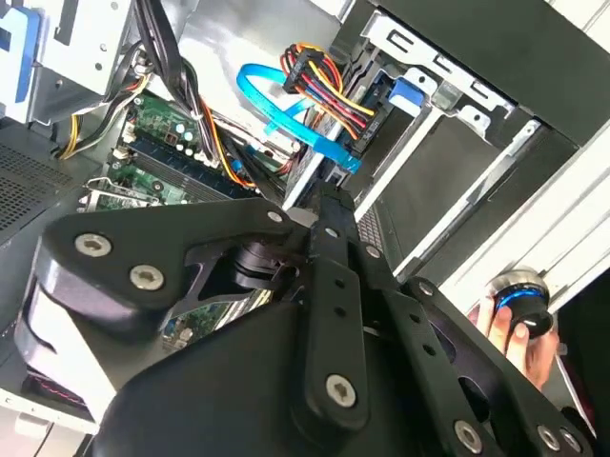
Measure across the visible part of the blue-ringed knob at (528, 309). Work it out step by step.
Physical span ≈ 7.5 cm
Edges: (504, 272), (544, 333)
Span in the image = √((544 − 504)² + (333 − 272)²) = 73 px
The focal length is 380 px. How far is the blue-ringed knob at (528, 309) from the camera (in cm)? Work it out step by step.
Depth = focal length × physical span / span in the image = 380 × 7.5 / 73 = 39.0 cm
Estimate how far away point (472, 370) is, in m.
0.101
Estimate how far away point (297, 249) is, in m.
0.113
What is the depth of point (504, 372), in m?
0.093
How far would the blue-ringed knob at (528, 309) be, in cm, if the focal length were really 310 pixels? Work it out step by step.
Depth = focal length × physical span / span in the image = 310 × 7.5 / 73 = 31.8 cm
